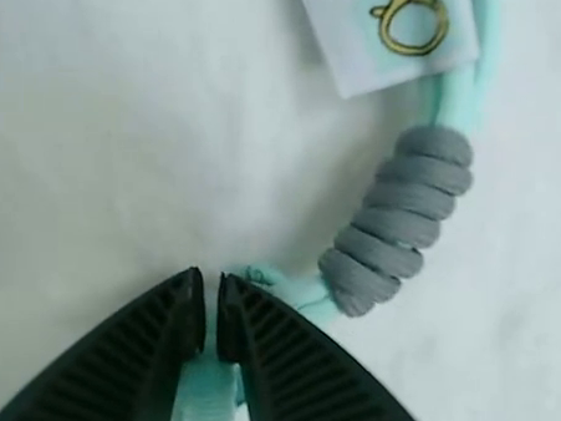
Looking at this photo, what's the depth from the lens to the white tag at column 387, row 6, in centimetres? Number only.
11.8
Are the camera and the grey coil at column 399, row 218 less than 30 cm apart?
Yes.
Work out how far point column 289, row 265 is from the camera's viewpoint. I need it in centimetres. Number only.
13.2
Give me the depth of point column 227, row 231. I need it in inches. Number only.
5.1
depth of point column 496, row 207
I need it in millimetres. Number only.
129
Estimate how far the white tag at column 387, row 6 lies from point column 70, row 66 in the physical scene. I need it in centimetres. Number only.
6.9
